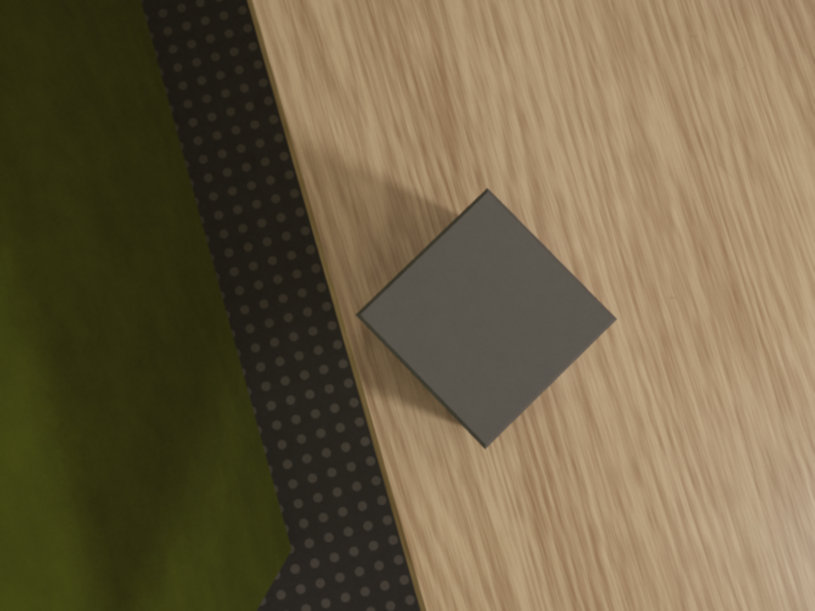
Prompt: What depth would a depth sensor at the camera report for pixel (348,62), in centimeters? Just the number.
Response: 24.8

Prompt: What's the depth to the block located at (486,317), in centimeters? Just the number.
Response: 19.1

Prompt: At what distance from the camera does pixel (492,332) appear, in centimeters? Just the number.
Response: 19.1

